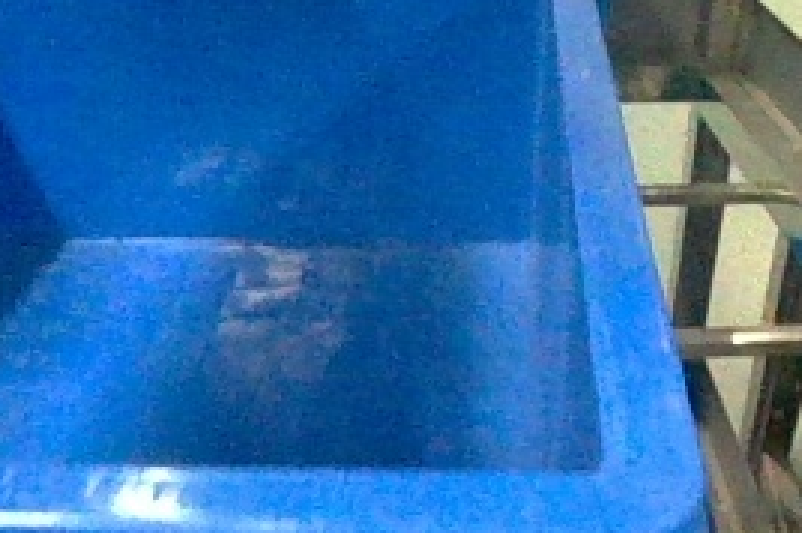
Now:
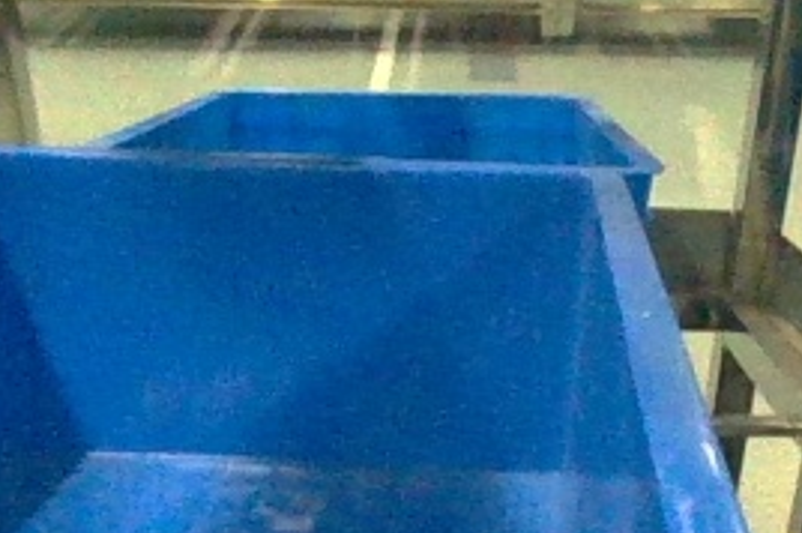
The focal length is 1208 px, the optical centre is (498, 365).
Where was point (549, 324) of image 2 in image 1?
[510, 95]
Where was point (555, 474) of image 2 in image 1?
[522, 243]
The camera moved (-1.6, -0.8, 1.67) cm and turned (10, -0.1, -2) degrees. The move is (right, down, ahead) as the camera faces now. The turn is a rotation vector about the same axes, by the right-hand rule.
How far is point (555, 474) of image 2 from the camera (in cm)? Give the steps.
Same point in image 1: (522, 243)
Lens distortion: small
Without the rotation = (522, 243) rotated by (-10, 0.1, 2) degrees = (525, 455)
Parallax in x = 525 − 555 = -30 px
Pixels from centre = 525 − 498 = 27 px
Depth = (focal length × move right − pixels from centre × move ahead) ÷ parallax = (1208 × (-1.6) − 27 × 1.67) ÷ (-30) = (-1932.8 − 45.09) ÷ (-30) = -1977.89 ÷ (-30) = 65.9 cm
